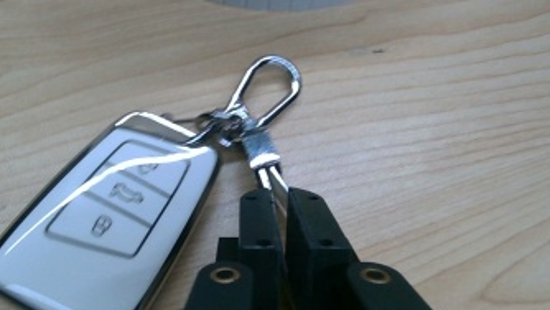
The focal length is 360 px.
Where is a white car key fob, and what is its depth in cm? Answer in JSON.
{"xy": [79, 259], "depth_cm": 9.4}
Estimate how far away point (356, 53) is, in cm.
15.7
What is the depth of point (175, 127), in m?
0.13
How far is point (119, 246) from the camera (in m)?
0.10
